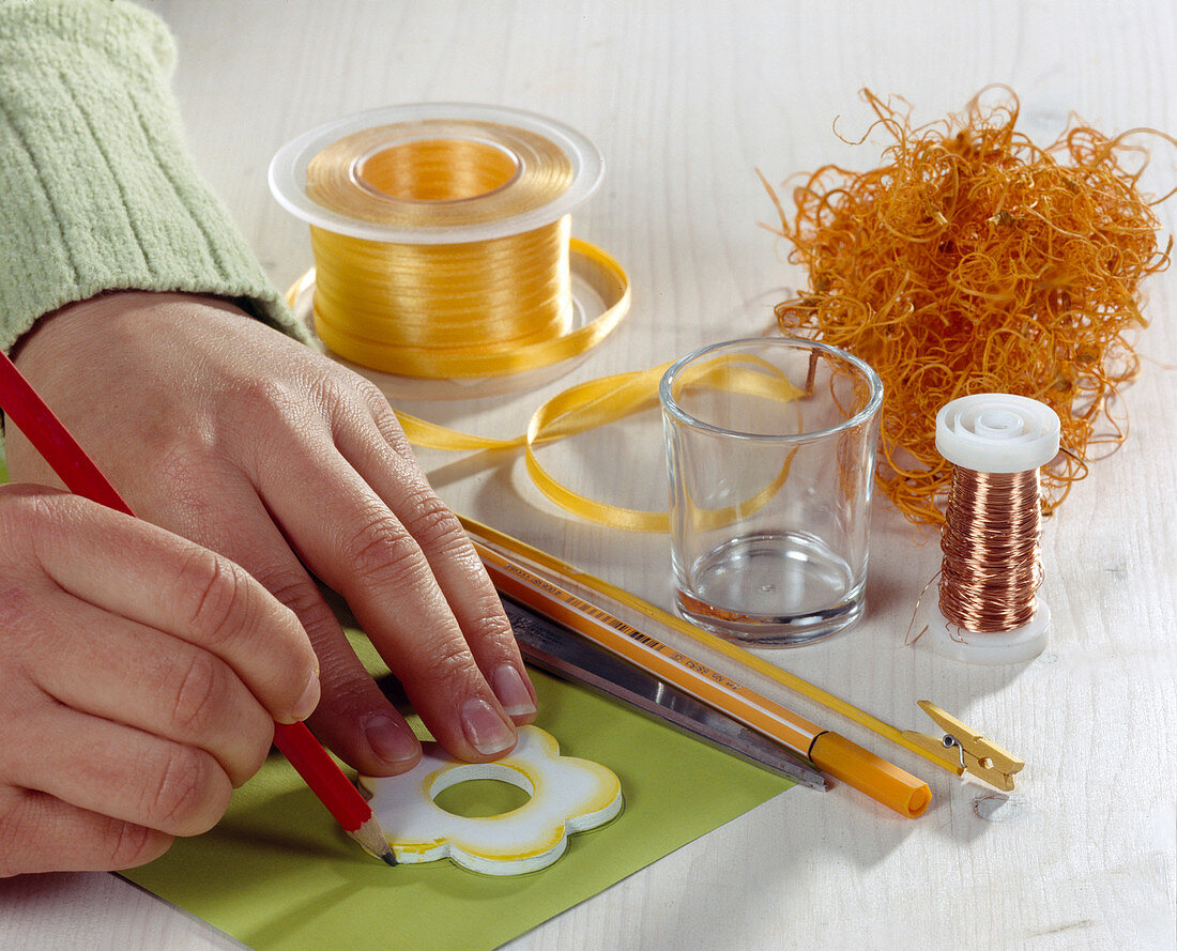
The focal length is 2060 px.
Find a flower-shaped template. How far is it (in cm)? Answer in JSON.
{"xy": [504, 832], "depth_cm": 41.9}
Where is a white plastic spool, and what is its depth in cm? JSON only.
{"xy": [995, 453], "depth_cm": 45.2}
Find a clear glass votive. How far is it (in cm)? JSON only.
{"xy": [769, 488], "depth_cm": 48.1}
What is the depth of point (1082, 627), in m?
0.478
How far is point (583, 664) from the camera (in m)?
0.464
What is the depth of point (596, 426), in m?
0.565
